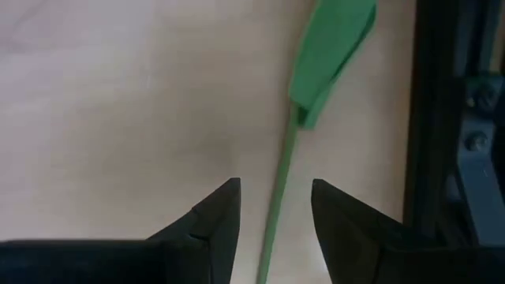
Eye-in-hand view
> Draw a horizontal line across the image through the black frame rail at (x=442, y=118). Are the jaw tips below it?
yes
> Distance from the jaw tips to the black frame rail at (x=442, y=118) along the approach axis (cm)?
2.2 centimetres
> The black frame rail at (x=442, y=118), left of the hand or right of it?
right
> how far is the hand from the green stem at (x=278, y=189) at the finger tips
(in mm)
20 millimetres
